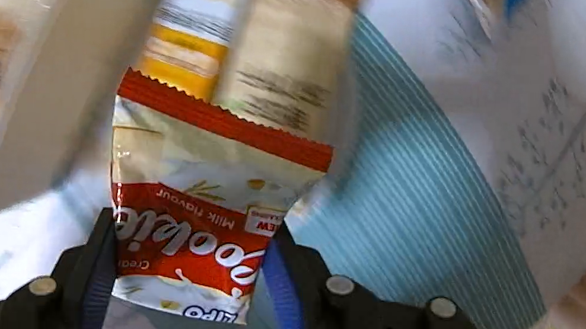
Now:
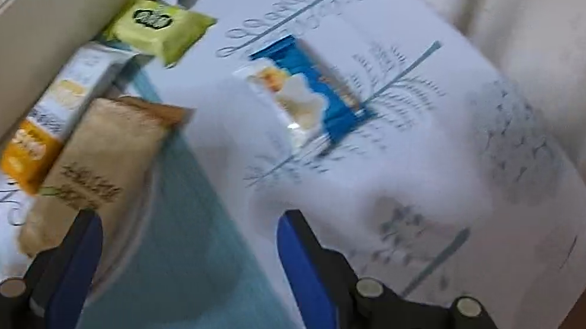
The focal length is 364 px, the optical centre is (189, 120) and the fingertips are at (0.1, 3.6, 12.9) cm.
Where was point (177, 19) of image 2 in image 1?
out of view
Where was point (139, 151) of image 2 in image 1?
[333, 40]
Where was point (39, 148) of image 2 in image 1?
[197, 58]
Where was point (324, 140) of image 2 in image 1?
[503, 18]
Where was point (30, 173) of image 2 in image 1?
[197, 90]
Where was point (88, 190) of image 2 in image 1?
[289, 97]
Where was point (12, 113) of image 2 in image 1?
[121, 27]
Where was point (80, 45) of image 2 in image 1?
out of view
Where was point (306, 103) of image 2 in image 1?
out of view
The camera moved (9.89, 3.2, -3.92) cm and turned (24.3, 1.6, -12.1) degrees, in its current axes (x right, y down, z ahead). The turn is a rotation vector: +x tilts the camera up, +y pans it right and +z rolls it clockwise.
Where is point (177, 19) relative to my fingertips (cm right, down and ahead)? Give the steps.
Same point in image 1: out of view, so can't triangulate
Estimated depth ≈ 25.1 cm
Right of the camera ≈ -0.9 cm
Down from the camera ≈ -7.2 cm
From the fingertips = (right, down, depth) − fingertips = (-0.9, -7.2, 25.1) − (0.1, 3.6, 12.9) = (-1.0, -10.8, 12.2) cm
Between the fingers? no
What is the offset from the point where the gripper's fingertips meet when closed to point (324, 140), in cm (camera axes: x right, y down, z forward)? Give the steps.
Same point in image 1: (503, 18)
Lens distortion: too large to triangulate
Estimated depth ≈ 18.6 cm
Right of the camera ≈ 7.3 cm
Down from the camera ≈ 1.0 cm
From the fingertips = (right, down, depth) − fingertips = (7.3, 1.0, 18.6) − (0.1, 3.6, 12.9) = (7.2, -2.6, 5.7) cm
Between the fingers? no
